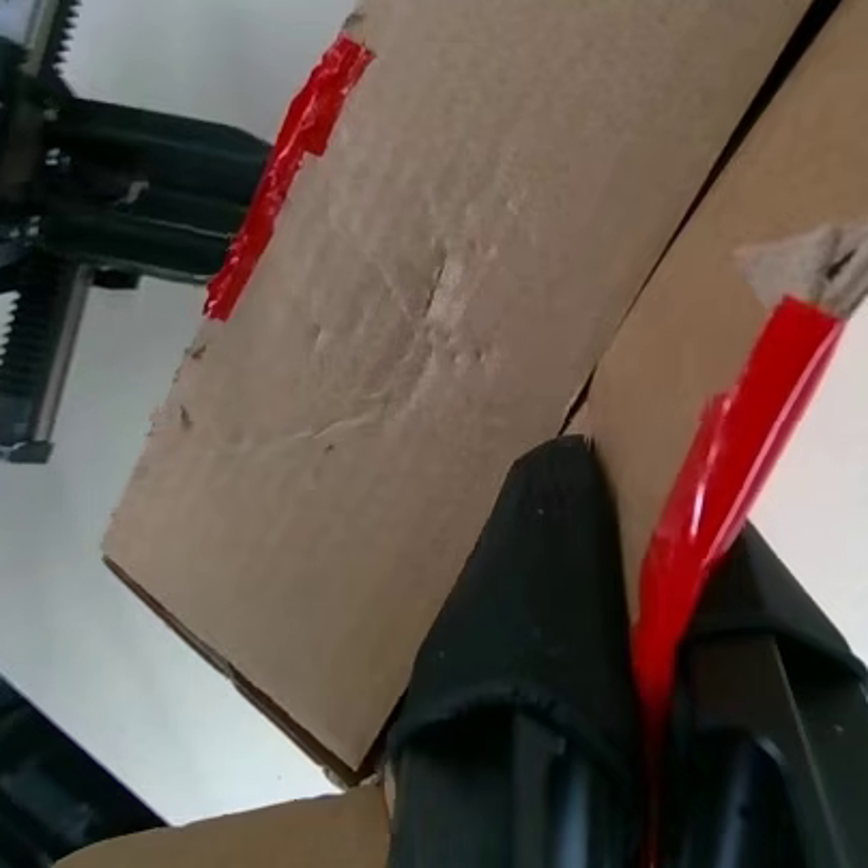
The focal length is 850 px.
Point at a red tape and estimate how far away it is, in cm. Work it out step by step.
Position in the image: (316, 108)
Endpoints: (208, 316), (351, 42)
Apparent size = sqrt((351 - 208)**2 + (316 - 42)**2) = 309 px
Real size ~ 4.3 cm
Distance from the camera = focal length * real size / apparent size = 850 * 4.3 / 309 = 11.8 cm
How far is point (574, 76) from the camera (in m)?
0.100
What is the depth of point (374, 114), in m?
0.111
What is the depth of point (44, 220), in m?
0.162
